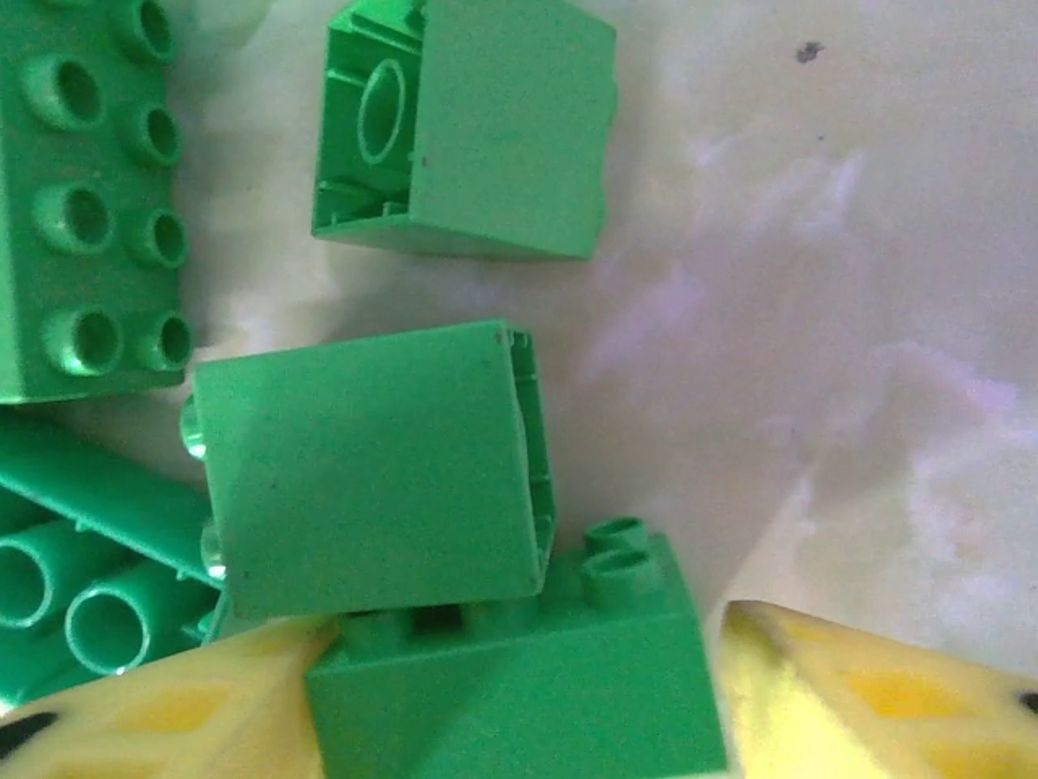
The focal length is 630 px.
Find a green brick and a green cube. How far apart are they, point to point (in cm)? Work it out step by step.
Green brick: at (471, 109), depth ≈ 7.3 cm
Green cube: at (377, 466), depth ≈ 7.2 cm
Gap across the image ≈ 4.2 cm
Depth gap = 7.3 - 7.2 = 0.1 cm
Total distance = √(gap across the image² + depth gap²) = √(4.2² + 0.1²) = 4.2 cm
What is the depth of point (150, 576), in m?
0.091
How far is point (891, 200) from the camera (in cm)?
9.4
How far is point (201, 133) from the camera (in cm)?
10.5
